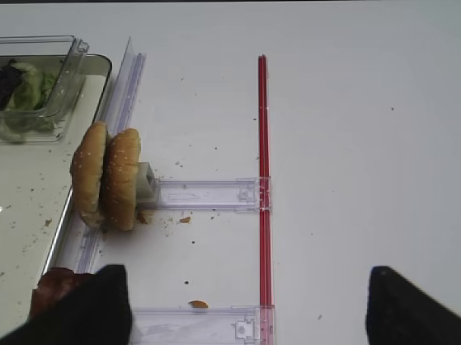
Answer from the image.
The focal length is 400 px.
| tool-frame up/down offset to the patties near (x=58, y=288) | 10.1 cm down |
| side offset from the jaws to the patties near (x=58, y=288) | 13.5 cm left |
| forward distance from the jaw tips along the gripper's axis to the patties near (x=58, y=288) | 14.4 cm |
